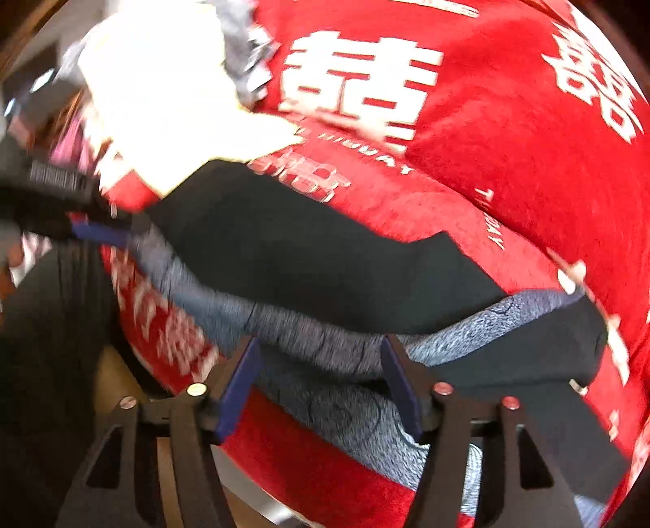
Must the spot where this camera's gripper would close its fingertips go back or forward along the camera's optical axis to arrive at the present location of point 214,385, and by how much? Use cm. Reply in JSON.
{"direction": "back", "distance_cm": 5.2}

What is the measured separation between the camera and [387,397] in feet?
0.52

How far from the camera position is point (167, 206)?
250 millimetres

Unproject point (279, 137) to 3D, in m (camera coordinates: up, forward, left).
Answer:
(0.255, 0.404, 0.073)

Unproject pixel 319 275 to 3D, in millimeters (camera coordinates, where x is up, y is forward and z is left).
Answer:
(2, 216, 0)

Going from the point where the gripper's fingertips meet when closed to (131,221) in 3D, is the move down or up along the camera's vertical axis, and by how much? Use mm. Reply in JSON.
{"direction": "up", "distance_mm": 79}

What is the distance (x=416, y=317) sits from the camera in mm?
193

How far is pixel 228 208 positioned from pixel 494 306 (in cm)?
28.3

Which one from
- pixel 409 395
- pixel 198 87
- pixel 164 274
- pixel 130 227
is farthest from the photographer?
pixel 198 87

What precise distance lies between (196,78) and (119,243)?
1.518 ft

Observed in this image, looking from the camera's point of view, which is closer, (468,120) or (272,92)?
(468,120)

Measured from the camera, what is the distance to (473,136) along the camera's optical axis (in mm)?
338

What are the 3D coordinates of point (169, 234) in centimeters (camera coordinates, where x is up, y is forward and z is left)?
(4.5, 23.0, 16.0)

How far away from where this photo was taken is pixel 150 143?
365 millimetres

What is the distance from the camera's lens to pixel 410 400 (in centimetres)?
7.2

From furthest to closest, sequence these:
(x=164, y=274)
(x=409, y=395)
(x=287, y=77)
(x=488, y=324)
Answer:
(x=287, y=77), (x=164, y=274), (x=488, y=324), (x=409, y=395)

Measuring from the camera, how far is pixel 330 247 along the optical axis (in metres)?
0.23

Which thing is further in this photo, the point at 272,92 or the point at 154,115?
the point at 272,92

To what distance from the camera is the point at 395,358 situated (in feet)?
0.31

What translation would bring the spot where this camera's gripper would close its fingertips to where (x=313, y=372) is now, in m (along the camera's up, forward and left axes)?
(-0.033, 0.043, 0.005)

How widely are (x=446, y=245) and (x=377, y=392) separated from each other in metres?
0.17

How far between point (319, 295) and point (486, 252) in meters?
0.27

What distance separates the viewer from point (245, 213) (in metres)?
0.25

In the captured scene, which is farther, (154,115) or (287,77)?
(287,77)

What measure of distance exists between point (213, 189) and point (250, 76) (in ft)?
1.58

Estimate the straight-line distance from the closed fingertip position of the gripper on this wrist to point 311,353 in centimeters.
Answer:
5.0

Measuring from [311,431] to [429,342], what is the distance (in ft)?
0.37
